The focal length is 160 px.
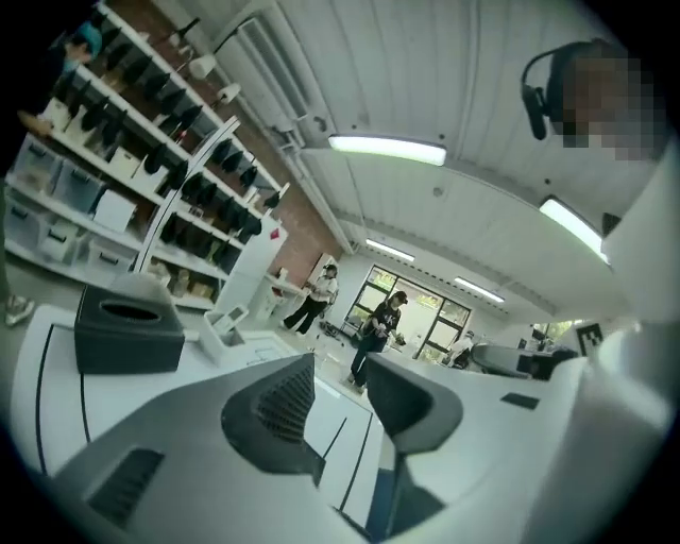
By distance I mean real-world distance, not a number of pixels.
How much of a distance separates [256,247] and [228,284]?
2.091ft

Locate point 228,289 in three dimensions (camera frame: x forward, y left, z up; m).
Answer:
(1.993, 1.560, -0.223)

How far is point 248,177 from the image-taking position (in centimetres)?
150.0

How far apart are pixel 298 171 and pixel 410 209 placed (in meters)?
2.14

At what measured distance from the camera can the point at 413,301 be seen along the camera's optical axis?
475.1 centimetres

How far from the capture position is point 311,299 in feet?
10.43

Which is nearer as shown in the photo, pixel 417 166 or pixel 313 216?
pixel 417 166

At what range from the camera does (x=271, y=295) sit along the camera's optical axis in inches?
109.83

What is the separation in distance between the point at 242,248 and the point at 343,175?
7.172 ft

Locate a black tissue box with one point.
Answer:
(128,329)

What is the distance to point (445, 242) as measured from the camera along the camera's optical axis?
286.5 centimetres

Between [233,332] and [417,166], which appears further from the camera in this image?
[417,166]

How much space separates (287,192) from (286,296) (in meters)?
2.23

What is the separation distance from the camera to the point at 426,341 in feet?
14.30

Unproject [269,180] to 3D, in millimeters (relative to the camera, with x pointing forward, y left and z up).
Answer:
(1783, 899, 1201)

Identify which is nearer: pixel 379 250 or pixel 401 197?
pixel 401 197

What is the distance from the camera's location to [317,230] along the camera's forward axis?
418.5cm

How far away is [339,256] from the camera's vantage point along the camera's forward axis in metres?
5.81
